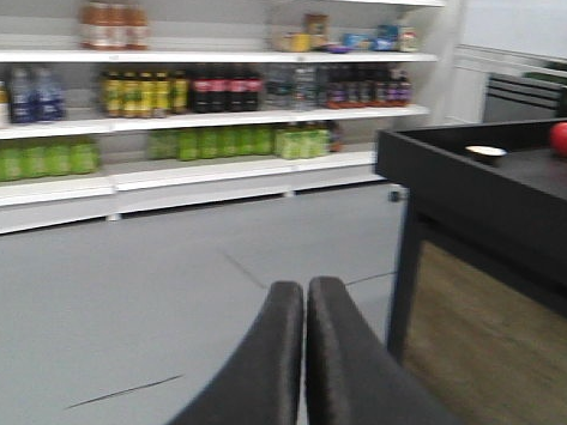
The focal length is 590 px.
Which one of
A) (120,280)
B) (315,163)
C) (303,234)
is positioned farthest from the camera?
(315,163)

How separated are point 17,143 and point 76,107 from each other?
0.35 m

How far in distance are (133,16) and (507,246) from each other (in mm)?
2132

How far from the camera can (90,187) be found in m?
2.58

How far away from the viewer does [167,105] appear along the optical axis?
107.11 inches

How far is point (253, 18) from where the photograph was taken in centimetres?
304.4

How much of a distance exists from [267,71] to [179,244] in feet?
3.88

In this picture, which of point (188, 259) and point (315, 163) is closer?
point (188, 259)

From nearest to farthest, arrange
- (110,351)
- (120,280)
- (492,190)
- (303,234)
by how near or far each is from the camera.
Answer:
(492,190), (110,351), (120,280), (303,234)

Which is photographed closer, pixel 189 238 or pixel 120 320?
pixel 120 320

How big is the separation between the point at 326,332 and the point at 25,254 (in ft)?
7.92

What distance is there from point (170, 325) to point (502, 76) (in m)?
1.85

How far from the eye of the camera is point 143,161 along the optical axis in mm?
2996

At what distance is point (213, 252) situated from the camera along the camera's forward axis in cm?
240.6

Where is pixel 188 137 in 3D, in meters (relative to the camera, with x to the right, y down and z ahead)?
(-0.471, -0.375, 2.941)

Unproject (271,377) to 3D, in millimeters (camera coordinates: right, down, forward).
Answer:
(-2, 24, 90)

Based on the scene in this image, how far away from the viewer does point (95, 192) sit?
100.67 inches

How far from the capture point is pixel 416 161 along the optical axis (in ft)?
3.85

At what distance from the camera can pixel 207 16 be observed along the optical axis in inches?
114.89

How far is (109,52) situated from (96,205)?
66.2cm

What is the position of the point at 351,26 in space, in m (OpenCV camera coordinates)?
(0.395, -1.077, 3.359)

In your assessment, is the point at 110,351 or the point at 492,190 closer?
the point at 492,190

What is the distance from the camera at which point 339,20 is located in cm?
330.7
